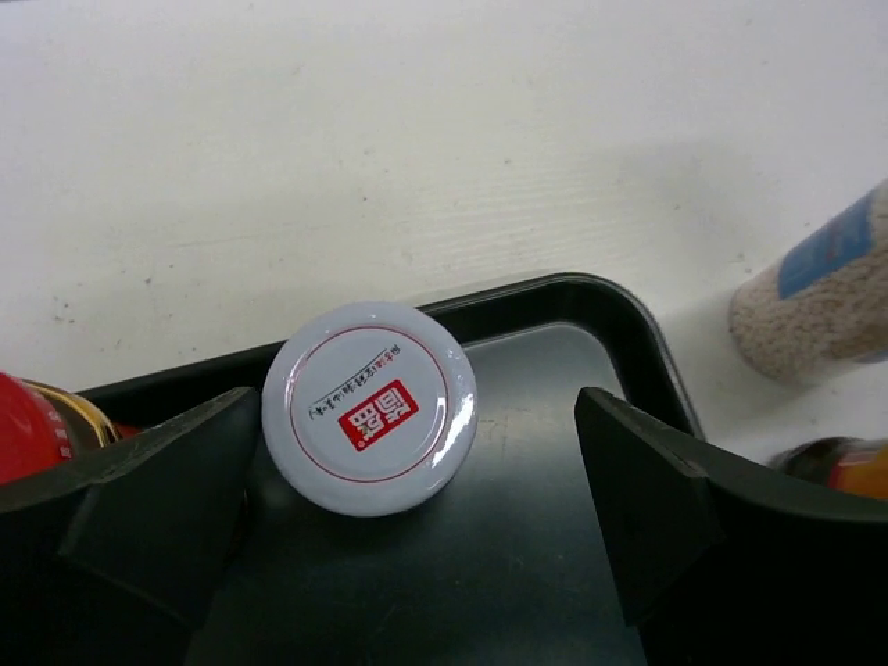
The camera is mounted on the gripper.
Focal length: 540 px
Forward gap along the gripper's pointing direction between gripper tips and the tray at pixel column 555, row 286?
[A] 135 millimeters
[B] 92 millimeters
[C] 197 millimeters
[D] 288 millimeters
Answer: [B]
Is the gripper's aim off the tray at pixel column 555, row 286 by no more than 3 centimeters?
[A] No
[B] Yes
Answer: [A]
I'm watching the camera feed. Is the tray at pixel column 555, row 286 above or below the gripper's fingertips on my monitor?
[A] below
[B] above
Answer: [B]
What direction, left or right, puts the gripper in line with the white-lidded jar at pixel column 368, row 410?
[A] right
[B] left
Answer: [B]
